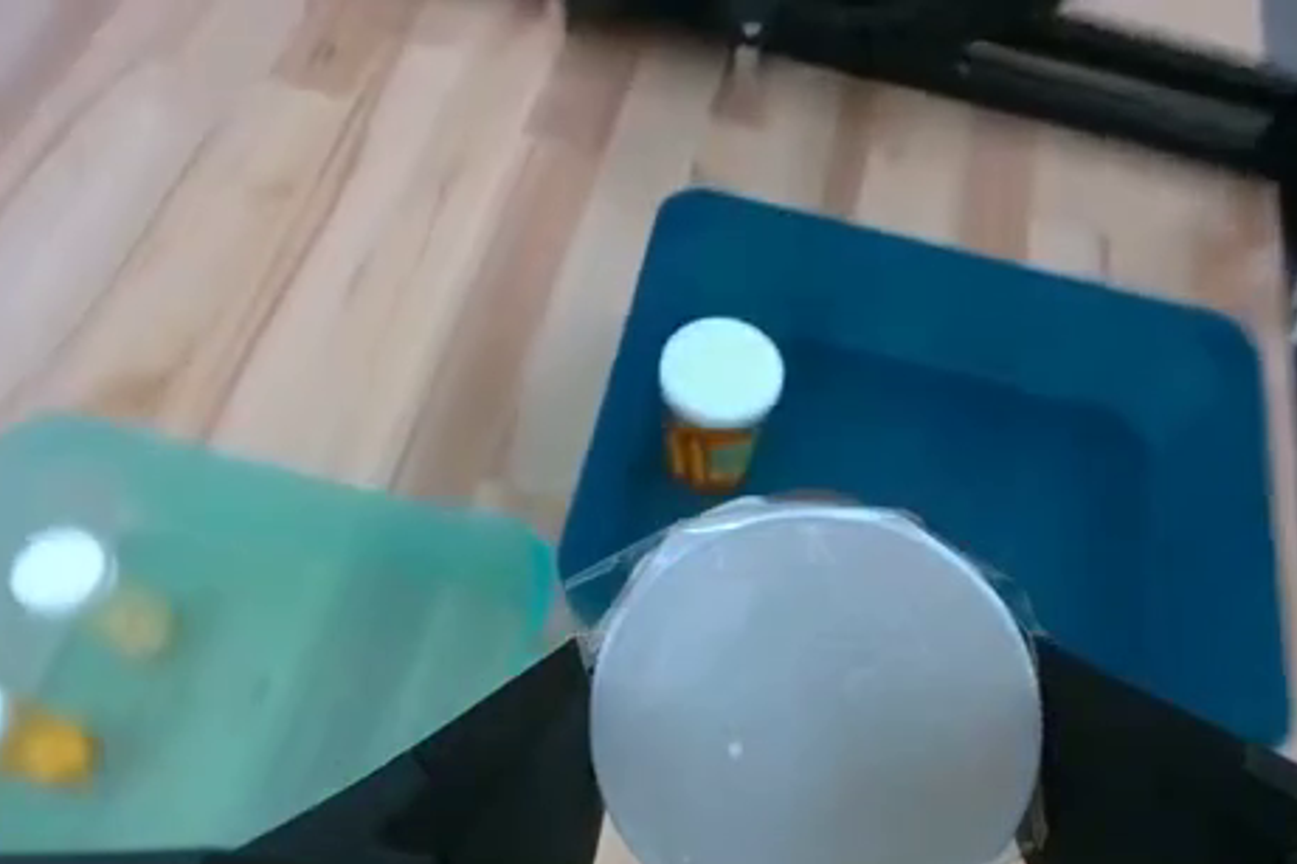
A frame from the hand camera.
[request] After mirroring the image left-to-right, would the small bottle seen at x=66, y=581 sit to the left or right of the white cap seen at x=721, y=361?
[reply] right
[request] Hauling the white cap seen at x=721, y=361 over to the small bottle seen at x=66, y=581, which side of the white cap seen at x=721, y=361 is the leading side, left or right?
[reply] left
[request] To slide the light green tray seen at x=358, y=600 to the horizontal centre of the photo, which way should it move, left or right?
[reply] right
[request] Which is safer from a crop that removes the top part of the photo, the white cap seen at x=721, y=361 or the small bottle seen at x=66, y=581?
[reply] the small bottle
